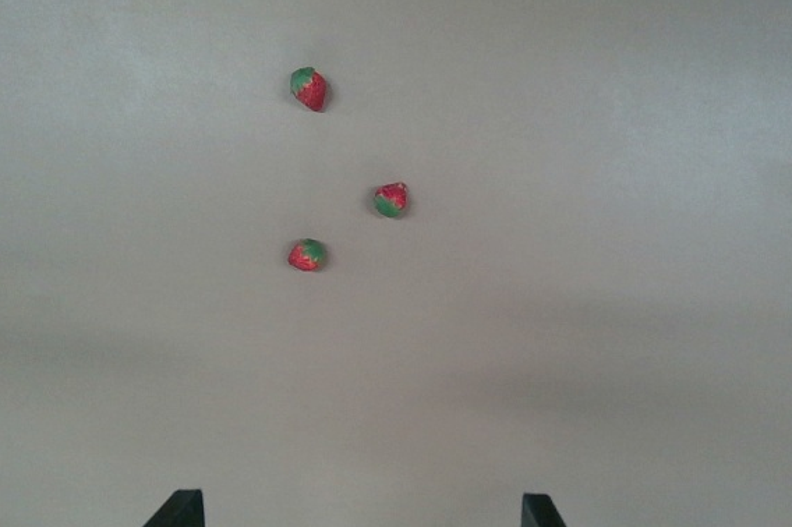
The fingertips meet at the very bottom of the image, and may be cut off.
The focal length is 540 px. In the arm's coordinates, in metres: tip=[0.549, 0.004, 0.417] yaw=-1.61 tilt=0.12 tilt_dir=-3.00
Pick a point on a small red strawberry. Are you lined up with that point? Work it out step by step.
Small red strawberry: pixel (308, 84)
Spot straight below the gripper: (380, 272)
Offset right in the picture ≈ -0.063 m
Offset up in the picture ≈ 0.184 m
Picture right, in the arm's axes = (cos(yaw), sin(yaw)) = (cos(-1.61), sin(-1.61)) = (-0.039, -0.999)
Picture up, in the arm's axes = (-sin(yaw), cos(yaw)) = (0.999, -0.039)
Move = offset right × picture right + offset up × picture up = -0.063 × (-0.039, -0.999) + 0.184 × (0.999, -0.039) = (0.186, 0.056) m
Goal = tip + move = (0.549, 0.004) + (0.186, 0.056) = (0.735, 0.060) m
Length of the move = √(0.186² + 0.056²) = 0.194 m
Lined up (within 0.02 m)? 0.194 ≥ 0.02, so no
